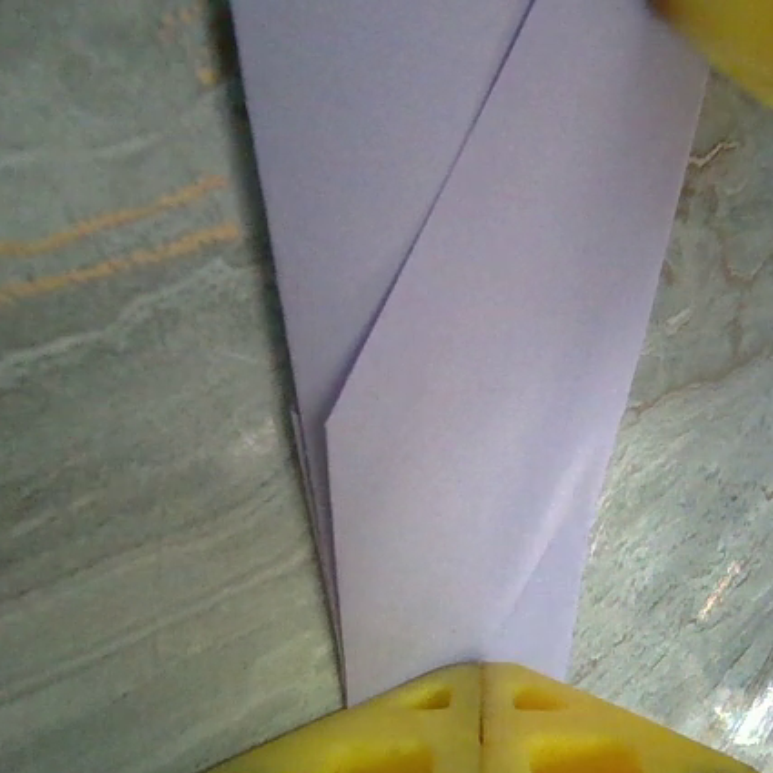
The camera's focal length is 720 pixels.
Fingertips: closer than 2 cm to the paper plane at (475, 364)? No
